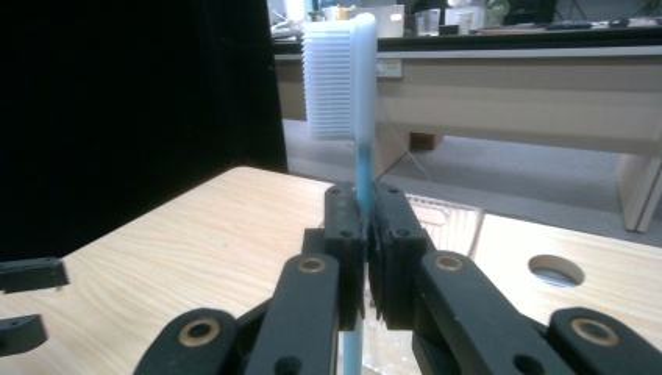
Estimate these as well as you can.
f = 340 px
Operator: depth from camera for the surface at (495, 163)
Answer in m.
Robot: 2.031 metres
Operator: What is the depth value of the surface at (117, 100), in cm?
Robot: 117.8 centimetres
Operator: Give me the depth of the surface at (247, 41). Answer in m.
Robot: 1.366 metres
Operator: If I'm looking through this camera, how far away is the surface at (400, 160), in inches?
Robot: 90.0 inches
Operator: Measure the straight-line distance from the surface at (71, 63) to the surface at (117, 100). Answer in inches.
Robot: 6.7 inches
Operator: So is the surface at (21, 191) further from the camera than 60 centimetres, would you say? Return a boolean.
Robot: True
